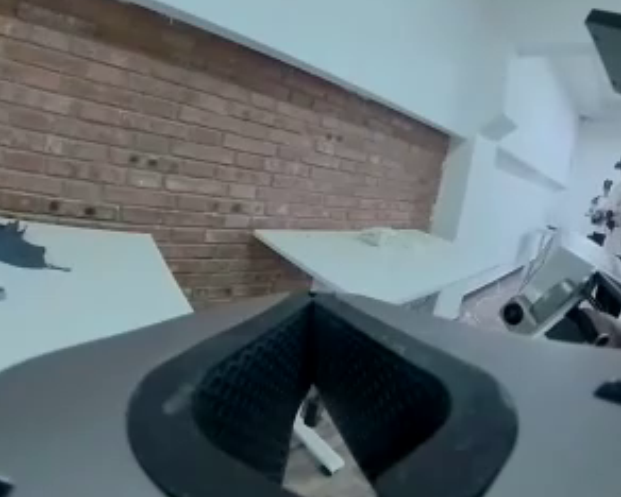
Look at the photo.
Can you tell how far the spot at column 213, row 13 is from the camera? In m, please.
about 0.73 metres
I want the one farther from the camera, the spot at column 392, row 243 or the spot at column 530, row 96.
the spot at column 530, row 96
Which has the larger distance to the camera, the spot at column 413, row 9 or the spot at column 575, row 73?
the spot at column 575, row 73
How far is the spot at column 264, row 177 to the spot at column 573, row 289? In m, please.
about 1.11 metres
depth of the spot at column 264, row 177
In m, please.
about 1.21 metres
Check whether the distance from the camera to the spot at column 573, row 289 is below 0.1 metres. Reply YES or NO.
NO
